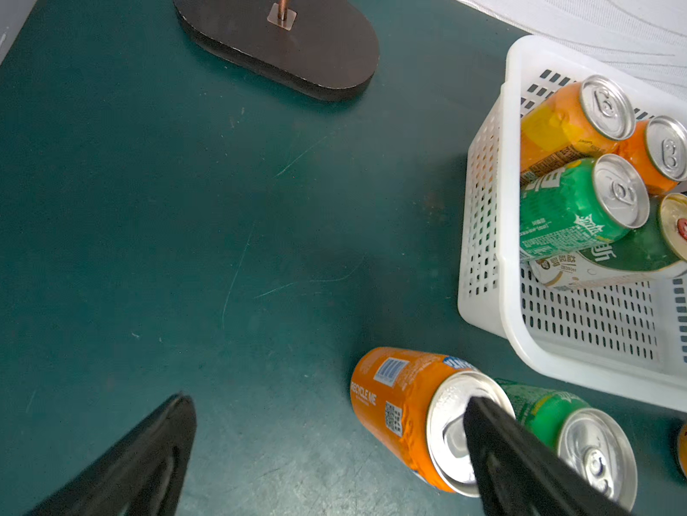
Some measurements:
which nearer the spot at pixel [643, 353] or the spot at pixel [375, 345]: The spot at pixel [375, 345]
camera range to the spot at pixel [243, 361]: 0.232 m
range to the spot at pixel [585, 314]: 0.332 m
which nearer the spot at pixel [515, 313] or the spot at pixel [218, 266]: The spot at pixel [515, 313]
the spot at pixel [430, 290] range from camera: 0.291 m
the spot at pixel [643, 353] to the spot at pixel [243, 361] straight line: 0.431 m
